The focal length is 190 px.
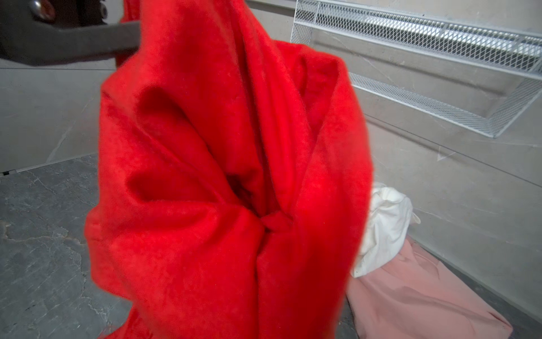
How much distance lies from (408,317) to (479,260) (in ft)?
1.127

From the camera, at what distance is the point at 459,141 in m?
0.418

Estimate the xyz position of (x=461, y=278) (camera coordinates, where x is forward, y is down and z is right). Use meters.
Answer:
(0.437, 0.234, 0.464)

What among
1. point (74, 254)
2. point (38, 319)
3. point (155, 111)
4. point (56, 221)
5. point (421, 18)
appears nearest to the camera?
point (155, 111)

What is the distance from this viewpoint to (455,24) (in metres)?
0.357

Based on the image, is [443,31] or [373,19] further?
[373,19]

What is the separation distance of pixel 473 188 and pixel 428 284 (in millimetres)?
251

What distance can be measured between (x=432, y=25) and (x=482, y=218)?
16.01 inches

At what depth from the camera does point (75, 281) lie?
0.289m

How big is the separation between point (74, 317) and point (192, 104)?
1.172ft

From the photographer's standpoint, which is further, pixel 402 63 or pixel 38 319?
pixel 402 63

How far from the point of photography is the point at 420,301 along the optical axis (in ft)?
0.973

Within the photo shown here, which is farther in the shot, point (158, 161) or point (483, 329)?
point (483, 329)

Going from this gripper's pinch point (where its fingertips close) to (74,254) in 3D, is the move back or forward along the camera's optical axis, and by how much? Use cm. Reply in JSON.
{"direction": "forward", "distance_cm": 22.2}

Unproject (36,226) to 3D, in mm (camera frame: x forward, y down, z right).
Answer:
(338, 94, -397)

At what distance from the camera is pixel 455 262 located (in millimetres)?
483

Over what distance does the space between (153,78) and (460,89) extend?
1.892 feet

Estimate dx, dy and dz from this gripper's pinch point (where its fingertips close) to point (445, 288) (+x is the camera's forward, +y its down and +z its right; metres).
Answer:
(0.231, 0.139, 0.320)

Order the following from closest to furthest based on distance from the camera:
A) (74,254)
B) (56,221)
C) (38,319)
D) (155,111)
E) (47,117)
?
(155,111) → (38,319) → (74,254) → (56,221) → (47,117)

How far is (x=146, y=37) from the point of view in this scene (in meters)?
0.066

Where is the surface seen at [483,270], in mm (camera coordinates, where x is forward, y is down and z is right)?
(454, 223, 535)

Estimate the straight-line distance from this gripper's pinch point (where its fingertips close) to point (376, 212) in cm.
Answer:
31.6

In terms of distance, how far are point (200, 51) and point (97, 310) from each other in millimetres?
364

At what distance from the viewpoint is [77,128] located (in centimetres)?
52.9

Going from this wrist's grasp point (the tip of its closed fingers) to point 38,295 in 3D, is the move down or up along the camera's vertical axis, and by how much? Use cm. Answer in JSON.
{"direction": "down", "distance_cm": 11.5}

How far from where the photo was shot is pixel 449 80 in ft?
1.320

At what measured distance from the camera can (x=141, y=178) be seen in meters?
0.072
